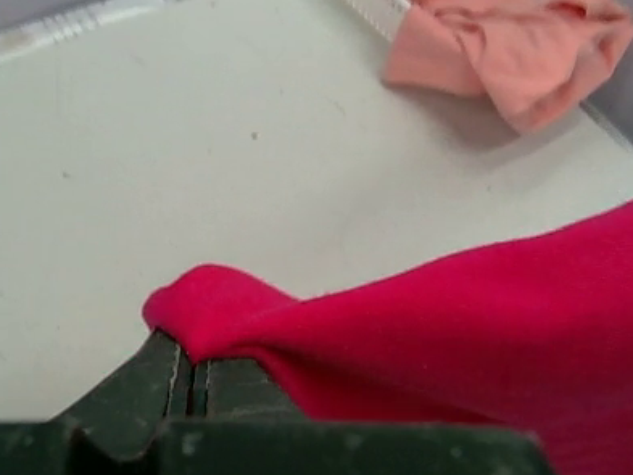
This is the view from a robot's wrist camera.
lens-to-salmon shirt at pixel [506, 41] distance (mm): 682
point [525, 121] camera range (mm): 696
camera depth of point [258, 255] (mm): 628
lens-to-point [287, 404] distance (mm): 87
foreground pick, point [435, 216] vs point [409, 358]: point [409, 358]
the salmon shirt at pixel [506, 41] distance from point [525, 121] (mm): 85
